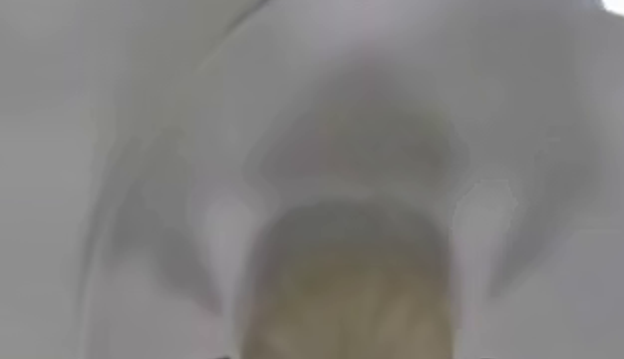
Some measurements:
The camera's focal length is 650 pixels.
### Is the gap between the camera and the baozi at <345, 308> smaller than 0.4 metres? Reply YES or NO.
YES

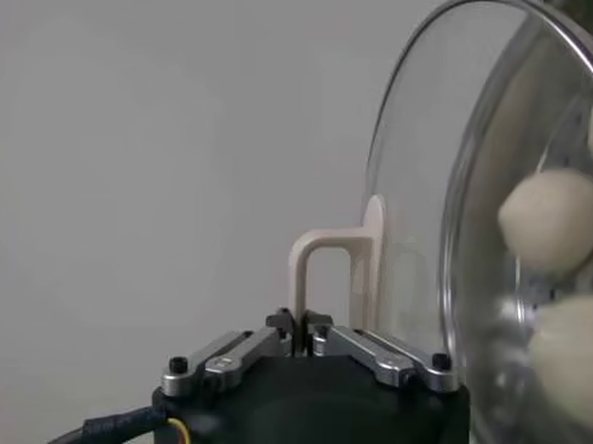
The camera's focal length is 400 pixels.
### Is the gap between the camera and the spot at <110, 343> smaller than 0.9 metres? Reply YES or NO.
YES

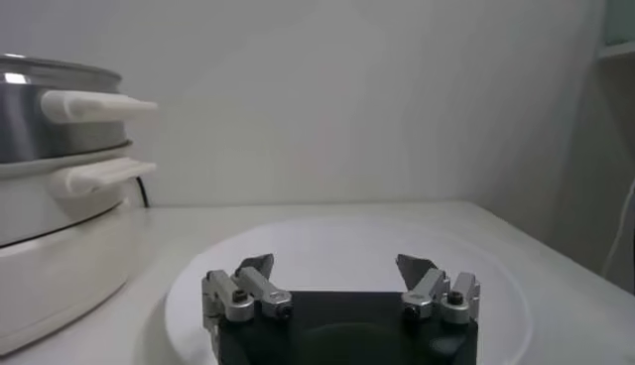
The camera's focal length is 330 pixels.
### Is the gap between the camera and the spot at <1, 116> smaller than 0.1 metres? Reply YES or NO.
NO

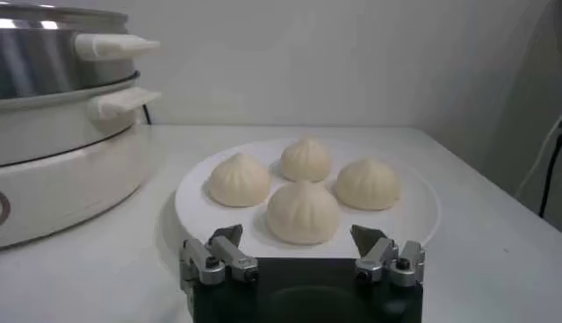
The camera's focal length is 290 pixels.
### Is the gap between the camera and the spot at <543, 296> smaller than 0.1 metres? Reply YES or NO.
NO

